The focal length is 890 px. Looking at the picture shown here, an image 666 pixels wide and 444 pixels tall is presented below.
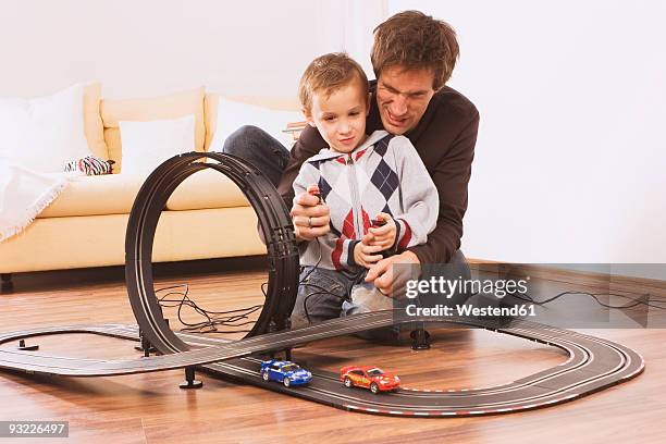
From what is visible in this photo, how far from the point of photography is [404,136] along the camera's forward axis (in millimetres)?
2277

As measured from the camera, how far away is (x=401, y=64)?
214cm

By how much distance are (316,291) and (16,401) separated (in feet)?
2.55

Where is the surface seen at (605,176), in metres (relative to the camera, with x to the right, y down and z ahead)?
(0.91, -0.15, 2.98)

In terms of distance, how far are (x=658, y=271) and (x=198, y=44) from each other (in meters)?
3.17

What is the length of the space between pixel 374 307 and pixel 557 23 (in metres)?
1.53

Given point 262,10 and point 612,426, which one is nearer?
point 612,426

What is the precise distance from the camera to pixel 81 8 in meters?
4.88

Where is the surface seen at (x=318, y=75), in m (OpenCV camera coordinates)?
(-0.03, -0.35, 2.11)

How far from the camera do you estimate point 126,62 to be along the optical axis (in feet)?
16.4

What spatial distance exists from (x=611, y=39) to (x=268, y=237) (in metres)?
1.59

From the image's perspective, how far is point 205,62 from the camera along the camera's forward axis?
202 inches

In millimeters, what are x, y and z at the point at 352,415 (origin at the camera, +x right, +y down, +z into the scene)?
(32, 329, 1523)

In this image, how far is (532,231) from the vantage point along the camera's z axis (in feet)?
11.1

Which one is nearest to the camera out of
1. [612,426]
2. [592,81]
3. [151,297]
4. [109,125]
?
[612,426]

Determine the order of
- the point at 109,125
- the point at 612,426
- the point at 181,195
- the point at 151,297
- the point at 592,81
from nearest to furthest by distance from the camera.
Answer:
the point at 612,426 < the point at 151,297 < the point at 592,81 < the point at 181,195 < the point at 109,125

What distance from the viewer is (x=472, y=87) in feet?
12.3

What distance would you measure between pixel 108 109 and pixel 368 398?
3.39 metres

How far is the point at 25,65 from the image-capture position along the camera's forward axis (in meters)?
4.80

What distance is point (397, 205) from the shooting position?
7.20 feet

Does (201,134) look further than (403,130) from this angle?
Yes

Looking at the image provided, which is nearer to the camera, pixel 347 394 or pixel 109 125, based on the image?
pixel 347 394

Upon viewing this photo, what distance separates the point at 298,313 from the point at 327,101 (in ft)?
1.77
